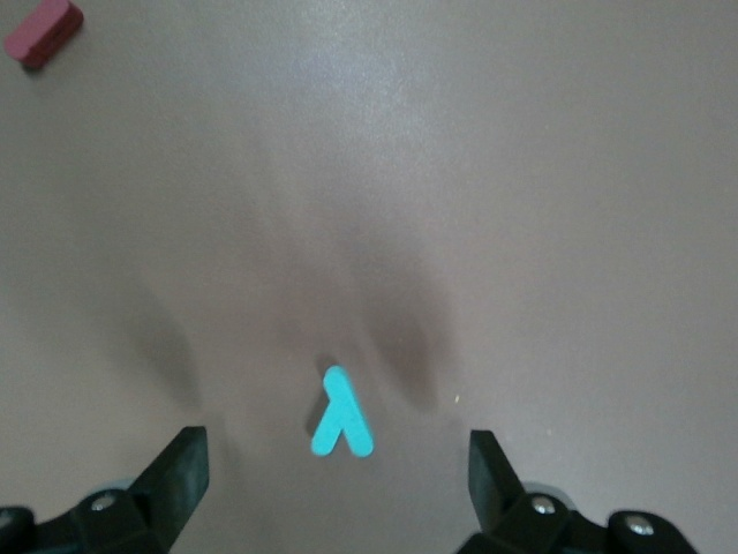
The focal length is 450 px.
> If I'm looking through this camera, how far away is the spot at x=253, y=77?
About 164 millimeters.
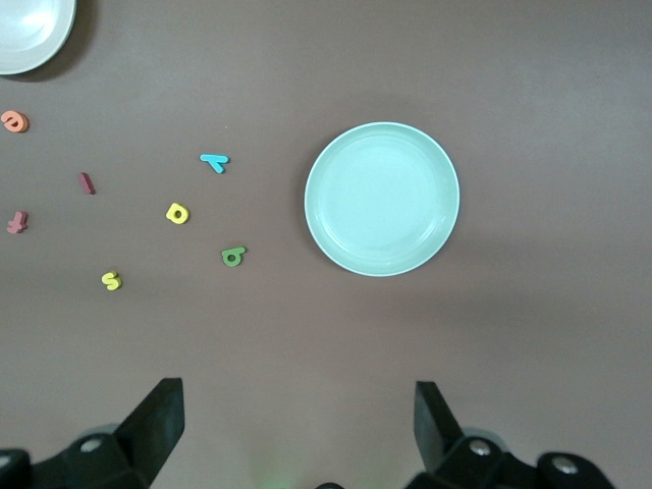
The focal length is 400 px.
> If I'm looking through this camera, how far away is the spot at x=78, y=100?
About 496 millimeters.
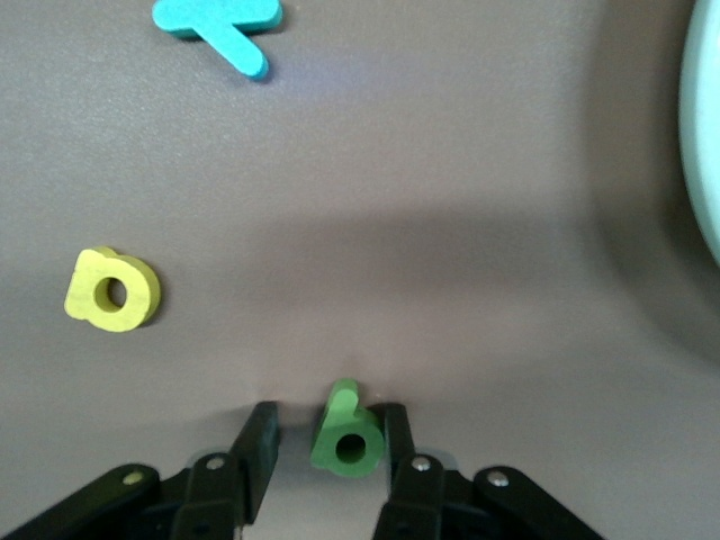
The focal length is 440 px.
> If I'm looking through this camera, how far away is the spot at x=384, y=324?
About 149 millimeters.
